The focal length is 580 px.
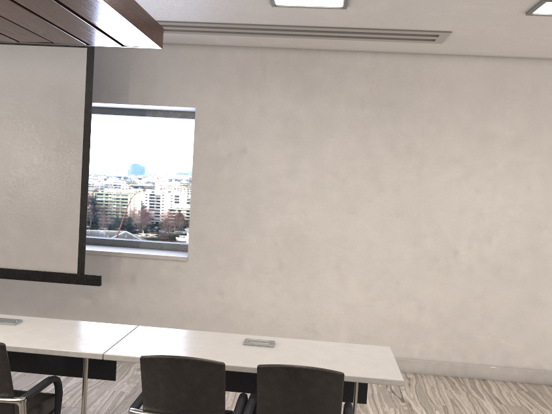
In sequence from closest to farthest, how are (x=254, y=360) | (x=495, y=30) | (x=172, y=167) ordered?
(x=254, y=360) < (x=495, y=30) < (x=172, y=167)

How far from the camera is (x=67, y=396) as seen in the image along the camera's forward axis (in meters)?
4.34

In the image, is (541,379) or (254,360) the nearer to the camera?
(254,360)

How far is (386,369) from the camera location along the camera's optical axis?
2989mm

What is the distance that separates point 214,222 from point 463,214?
7.54 ft

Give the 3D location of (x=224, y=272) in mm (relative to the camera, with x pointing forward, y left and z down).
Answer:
(5513, 495, 622)

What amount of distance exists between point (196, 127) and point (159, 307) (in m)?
1.77

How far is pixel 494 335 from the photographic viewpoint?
17.5 feet

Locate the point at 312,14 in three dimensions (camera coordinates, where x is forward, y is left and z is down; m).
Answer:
(4.22, -0.27, -1.40)

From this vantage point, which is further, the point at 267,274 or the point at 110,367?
the point at 267,274

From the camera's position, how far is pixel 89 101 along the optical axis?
4.89m

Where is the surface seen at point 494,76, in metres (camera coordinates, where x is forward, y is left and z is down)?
(5.24, -1.97, -1.18)

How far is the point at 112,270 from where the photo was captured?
18.4 feet

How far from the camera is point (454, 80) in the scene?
526cm

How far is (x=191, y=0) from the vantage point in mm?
4049

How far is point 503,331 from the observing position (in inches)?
210

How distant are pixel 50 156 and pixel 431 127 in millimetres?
3381

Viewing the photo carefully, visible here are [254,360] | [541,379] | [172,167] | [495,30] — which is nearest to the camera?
[254,360]

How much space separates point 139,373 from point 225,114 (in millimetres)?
2436

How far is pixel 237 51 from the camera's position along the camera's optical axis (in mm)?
5407

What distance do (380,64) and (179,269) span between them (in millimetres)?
2685

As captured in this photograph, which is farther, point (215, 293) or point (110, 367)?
point (215, 293)

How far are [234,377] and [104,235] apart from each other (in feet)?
10.1
